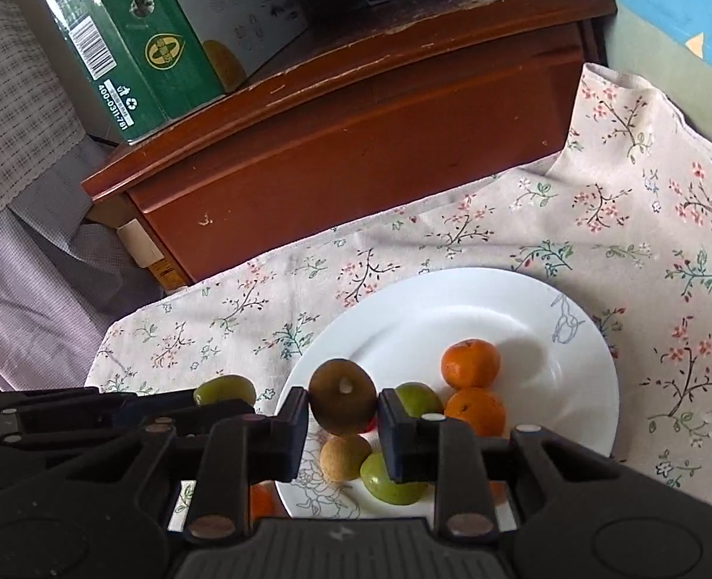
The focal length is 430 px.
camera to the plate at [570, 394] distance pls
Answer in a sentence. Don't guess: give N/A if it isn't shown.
I'd say 21.1 centimetres.
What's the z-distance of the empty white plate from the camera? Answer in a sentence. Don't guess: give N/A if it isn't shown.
N/A
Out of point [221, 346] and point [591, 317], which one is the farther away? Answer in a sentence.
Point [221, 346] is deeper.
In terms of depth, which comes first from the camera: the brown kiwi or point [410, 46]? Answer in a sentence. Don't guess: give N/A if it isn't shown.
The closer one is the brown kiwi.
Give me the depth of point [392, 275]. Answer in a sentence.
The camera is 33.9 centimetres from point [392, 275].
